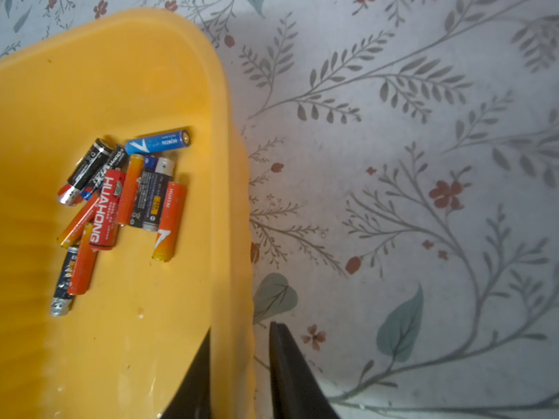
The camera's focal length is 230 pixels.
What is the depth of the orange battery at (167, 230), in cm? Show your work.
True span ≈ 4.3 cm
Edge pixels: (161, 260), (178, 183)
Span in pixels = √((178 - 161)² + (260 - 183)²) = 79 px
Distance from the camera = focal length · true span / span in pixels = 230 · 4.3 / 79 = 12.5 cm
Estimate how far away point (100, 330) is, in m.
0.146
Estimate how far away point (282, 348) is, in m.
0.079
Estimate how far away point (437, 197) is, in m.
0.109
